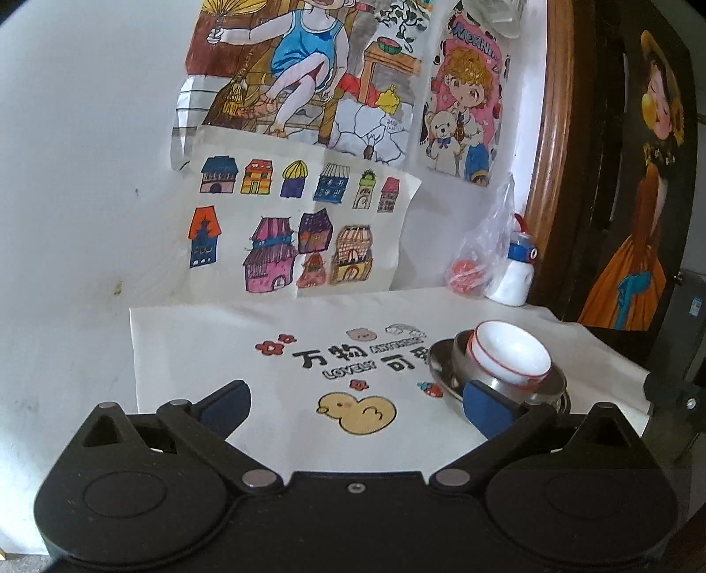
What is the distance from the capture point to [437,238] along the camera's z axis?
65.7 cm

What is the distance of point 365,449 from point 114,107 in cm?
45.0

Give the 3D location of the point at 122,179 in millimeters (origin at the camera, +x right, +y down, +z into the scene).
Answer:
(-278, -148, 299)

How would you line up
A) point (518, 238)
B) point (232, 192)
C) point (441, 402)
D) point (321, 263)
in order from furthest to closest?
point (518, 238) > point (321, 263) > point (232, 192) > point (441, 402)

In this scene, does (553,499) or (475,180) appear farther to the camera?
(475,180)

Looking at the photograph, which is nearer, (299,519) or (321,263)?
(299,519)

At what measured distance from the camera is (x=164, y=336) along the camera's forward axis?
0.328 m

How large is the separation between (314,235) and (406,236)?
0.646 ft

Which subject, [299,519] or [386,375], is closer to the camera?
[299,519]

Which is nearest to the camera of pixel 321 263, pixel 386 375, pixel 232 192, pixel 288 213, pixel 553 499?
pixel 553 499

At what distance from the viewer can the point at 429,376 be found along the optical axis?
0.365 metres

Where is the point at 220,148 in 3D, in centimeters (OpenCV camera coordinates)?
(-17.0, -19.5, 35.8)

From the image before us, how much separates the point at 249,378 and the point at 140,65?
388 millimetres

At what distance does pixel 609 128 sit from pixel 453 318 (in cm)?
82.5

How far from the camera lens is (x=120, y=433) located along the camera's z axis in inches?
2.60

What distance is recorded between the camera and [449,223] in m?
0.663

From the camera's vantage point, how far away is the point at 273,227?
446 millimetres

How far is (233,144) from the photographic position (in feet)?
1.197

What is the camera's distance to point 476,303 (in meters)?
0.641

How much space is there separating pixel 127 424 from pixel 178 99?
389mm

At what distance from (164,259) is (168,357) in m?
0.144

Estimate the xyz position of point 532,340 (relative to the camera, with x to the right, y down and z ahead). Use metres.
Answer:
(0.192, 0.039, 0.321)

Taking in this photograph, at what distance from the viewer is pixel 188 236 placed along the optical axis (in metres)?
0.381
